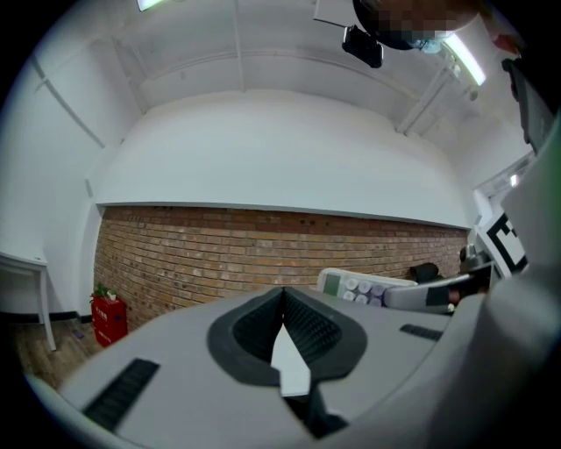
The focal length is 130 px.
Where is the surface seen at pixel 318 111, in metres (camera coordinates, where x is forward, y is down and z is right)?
(1.148, -1.213, 0.408)

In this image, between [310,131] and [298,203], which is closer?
[298,203]

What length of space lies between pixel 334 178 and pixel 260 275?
85.1cm

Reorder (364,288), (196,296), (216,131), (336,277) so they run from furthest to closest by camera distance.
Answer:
1. (216,131)
2. (196,296)
3. (336,277)
4. (364,288)

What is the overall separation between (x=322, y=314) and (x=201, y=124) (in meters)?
1.603

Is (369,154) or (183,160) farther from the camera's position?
(369,154)

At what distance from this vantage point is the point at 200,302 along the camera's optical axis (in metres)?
0.729

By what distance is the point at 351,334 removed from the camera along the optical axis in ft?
0.138

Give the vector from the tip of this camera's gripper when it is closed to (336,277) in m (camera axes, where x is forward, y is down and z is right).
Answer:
(0.081, 0.031, 0.079)

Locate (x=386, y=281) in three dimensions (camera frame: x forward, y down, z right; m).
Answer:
(0.137, 0.076, 0.137)

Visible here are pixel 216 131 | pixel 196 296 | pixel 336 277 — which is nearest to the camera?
pixel 336 277

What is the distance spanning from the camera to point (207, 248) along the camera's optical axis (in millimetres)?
838

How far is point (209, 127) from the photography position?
981 mm

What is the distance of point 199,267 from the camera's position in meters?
0.796

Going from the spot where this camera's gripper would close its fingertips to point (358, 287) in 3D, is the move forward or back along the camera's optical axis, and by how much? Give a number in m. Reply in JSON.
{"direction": "forward", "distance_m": 0.049}

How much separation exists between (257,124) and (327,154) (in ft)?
2.205

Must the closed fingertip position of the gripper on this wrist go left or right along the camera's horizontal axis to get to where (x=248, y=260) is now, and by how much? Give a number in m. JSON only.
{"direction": "left", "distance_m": 0.221}

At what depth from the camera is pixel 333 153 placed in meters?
0.975

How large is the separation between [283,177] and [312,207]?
11.09 inches

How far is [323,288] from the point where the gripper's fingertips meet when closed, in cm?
12.0

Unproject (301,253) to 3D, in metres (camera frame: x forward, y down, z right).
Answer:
(0.874, 0.198, 0.137)

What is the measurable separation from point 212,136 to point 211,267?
3.521 feet

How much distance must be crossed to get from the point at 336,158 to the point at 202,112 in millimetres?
1472

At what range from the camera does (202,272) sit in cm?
78.9

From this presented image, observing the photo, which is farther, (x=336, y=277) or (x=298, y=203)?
(x=298, y=203)

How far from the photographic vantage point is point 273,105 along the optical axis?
1.123 m

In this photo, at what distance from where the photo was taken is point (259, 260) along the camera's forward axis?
2.768 feet
